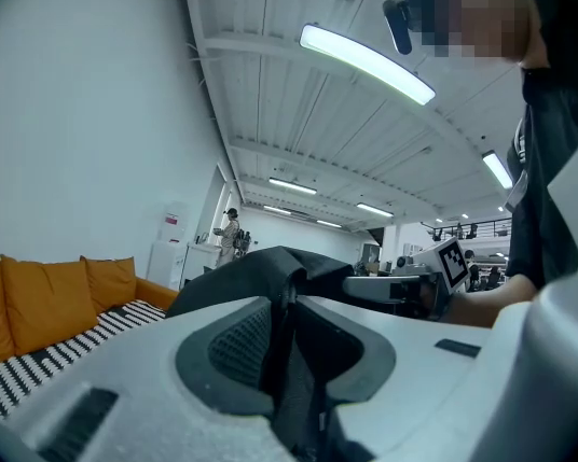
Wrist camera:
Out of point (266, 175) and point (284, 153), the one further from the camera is point (266, 175).
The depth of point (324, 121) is 1.9 metres.
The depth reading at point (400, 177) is 2.9 metres.
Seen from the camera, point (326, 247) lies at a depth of 6.1 metres.
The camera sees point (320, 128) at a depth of 2.1 metres.
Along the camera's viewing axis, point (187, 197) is 2.1 metres out.
